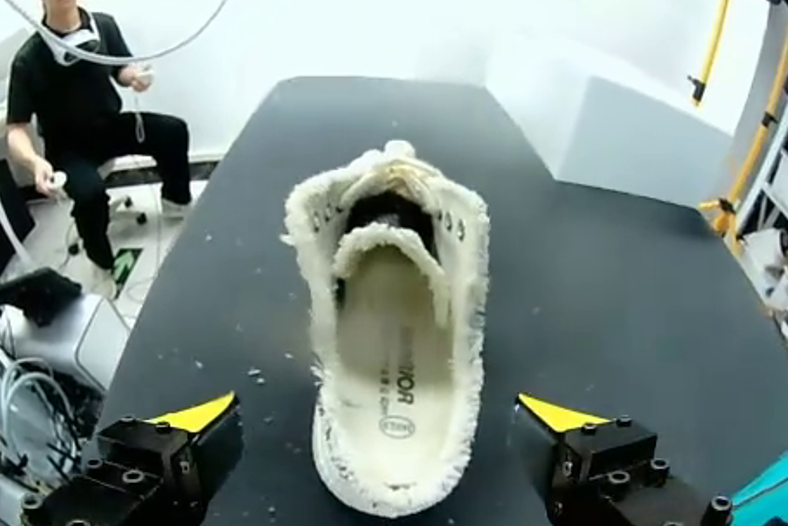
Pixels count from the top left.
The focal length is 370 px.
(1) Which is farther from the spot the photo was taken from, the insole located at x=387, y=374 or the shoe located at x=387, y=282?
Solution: The shoe
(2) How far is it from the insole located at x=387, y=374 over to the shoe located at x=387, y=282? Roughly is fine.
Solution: 6 cm
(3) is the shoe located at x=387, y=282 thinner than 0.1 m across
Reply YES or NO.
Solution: YES
